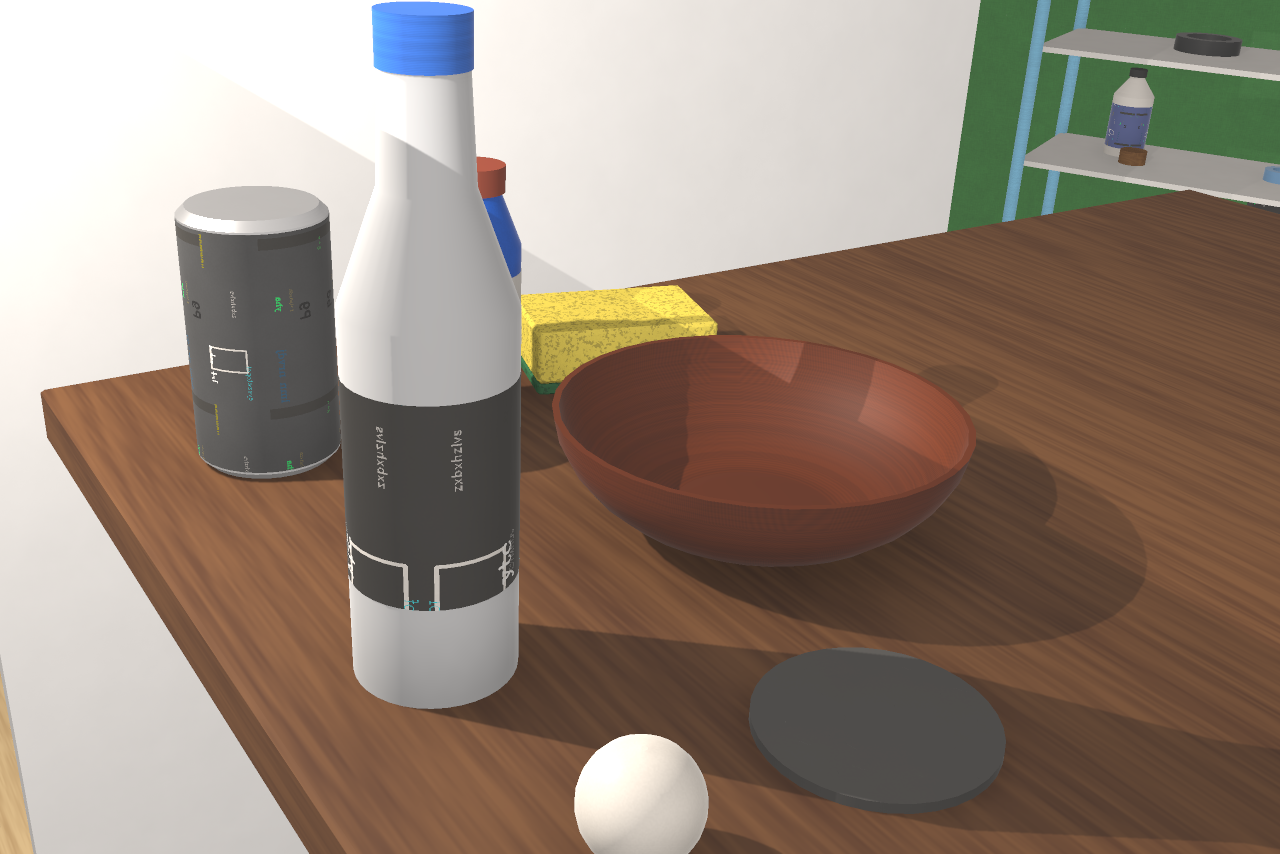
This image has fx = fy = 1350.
[request] Is it the coaster at column 877, row 730 or the sponge at column 600, row 327 that's farther from the camera?
[A] the sponge [B] the coaster
[reply] A
[request] I'd like the distance from the camera to pixel column 886, row 760.
[A] 21.2cm [B] 44.8cm
[reply] B
[request] How far is the bowl at column 762, row 446 from where the picture was taken?
[A] 65.5cm [B] 23.5cm [C] 14.1cm [D] 39.2cm
[reply] A
[request] Depth-wise, how much farther is pixel column 877, row 458 than the ball at column 641, row 798?
[A] 25.0cm [B] 16.0cm
[reply] A
[request] Tell me the distance between the camera and pixel column 259, row 454.
[A] 61.0cm [B] 18.5cm [C] 33.6cm [D] 110.9cm
[reply] A
